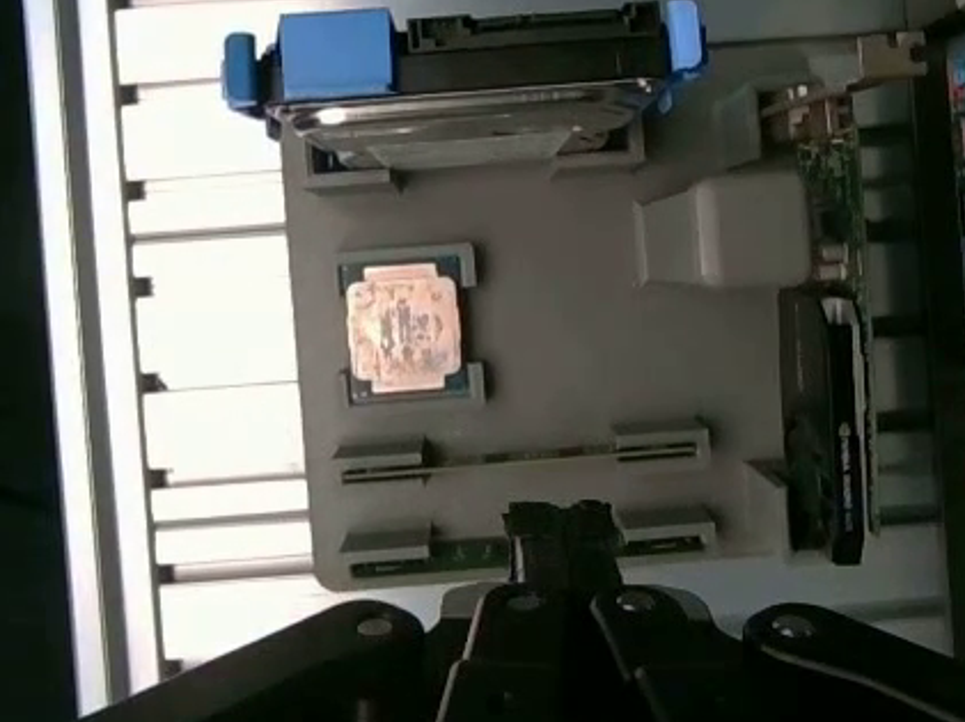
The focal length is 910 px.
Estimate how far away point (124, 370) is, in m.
0.370
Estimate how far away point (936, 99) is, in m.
0.356
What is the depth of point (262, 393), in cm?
37.0
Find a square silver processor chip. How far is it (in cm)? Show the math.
Pixel: (404, 335)
Edge pixels: (400, 266), (407, 389)
Span in the image = √((407 - 400)² + (389 - 266)²) = 123 px
True span ≈ 4.8 cm
Depth = focal length · true span / span in the image = 910 · 4.8 / 123 = 35.5 cm
